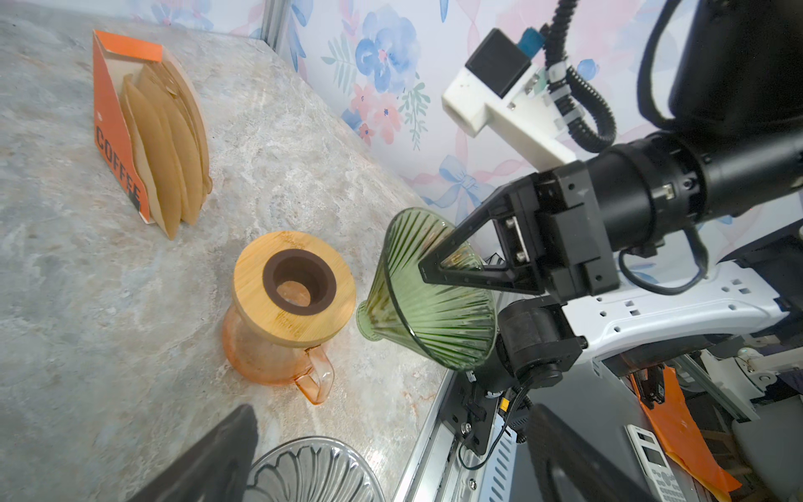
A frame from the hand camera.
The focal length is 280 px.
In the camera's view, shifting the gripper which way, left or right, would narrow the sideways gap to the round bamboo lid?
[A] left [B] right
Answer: [A]
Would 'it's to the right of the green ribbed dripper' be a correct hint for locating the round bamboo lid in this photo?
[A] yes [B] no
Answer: [B]
